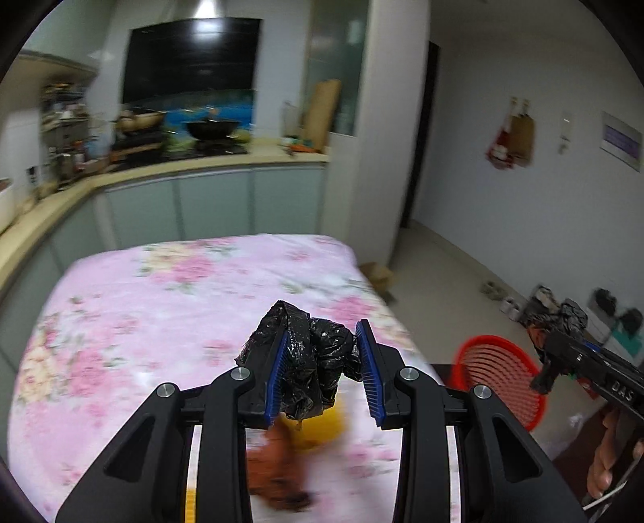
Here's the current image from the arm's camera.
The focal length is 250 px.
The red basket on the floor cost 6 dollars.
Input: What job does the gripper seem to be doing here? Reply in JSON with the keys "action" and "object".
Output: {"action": "picking up", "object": "crumpled black plastic"}
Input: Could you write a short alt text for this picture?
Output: A gripper holds crumpled black plastic above a pink floral tablecloth in a kitchen.
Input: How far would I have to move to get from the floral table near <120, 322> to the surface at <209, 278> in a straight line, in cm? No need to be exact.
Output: ~18 centimetres
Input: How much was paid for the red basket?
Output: 6 dollars
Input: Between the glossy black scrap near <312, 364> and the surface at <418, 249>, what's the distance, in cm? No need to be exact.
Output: ~221 centimetres
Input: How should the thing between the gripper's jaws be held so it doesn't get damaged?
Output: Gently, as thin plastic tears easily
